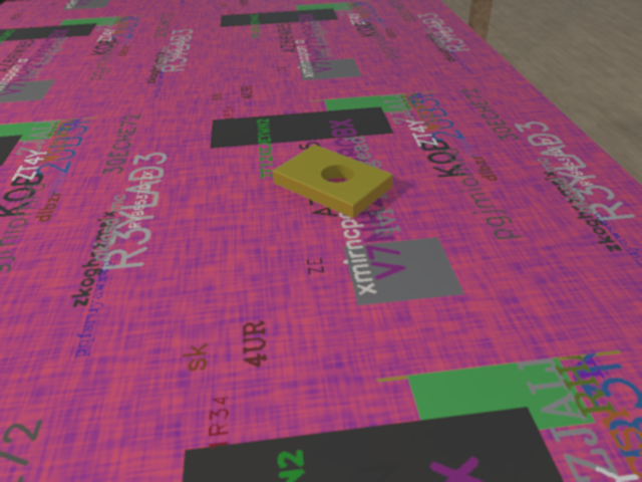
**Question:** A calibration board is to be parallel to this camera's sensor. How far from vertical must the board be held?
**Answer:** 39 degrees

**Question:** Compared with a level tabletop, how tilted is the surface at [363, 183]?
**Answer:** 0 degrees

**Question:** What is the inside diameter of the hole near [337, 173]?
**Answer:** 0.9 in

